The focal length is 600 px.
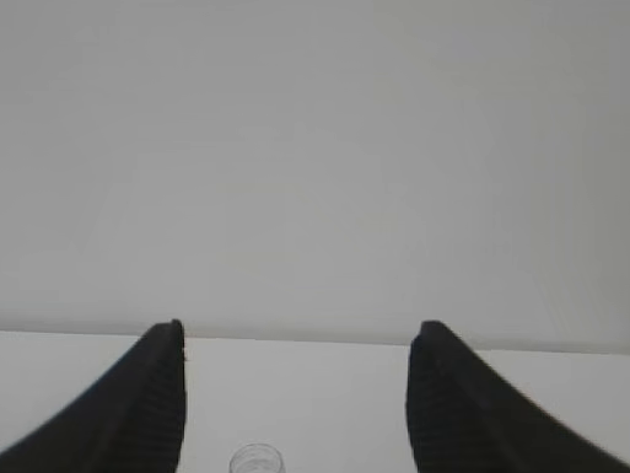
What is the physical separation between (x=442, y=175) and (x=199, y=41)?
0.796 feet

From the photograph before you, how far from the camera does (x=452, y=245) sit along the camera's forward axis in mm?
589

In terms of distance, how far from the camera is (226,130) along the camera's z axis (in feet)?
1.763

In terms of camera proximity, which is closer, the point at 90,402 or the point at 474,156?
the point at 90,402

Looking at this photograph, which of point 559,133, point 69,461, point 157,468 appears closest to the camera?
point 69,461

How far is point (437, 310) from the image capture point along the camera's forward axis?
63.2cm

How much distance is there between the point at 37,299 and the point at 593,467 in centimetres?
67.8

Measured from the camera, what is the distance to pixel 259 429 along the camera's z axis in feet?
1.797

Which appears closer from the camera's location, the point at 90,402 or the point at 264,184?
the point at 90,402

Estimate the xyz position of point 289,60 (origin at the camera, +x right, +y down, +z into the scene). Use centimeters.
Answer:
(-2.1, -14.6, 49.6)

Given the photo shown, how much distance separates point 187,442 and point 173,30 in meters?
0.355

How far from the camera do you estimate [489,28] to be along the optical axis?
472 mm

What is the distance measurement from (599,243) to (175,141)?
40.6cm

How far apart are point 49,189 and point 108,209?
58 mm

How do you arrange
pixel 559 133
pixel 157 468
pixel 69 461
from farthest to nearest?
pixel 559 133 > pixel 157 468 > pixel 69 461

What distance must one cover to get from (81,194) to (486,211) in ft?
1.274

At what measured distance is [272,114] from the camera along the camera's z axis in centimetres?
52.7

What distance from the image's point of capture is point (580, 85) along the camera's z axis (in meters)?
0.494

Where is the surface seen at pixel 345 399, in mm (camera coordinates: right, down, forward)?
(29, 154, 577)

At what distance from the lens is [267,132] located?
0.536 metres

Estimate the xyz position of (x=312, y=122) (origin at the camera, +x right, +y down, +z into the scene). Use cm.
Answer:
(-0.2, -10.1, 52.9)

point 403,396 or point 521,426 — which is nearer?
point 521,426

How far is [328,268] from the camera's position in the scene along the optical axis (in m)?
0.614
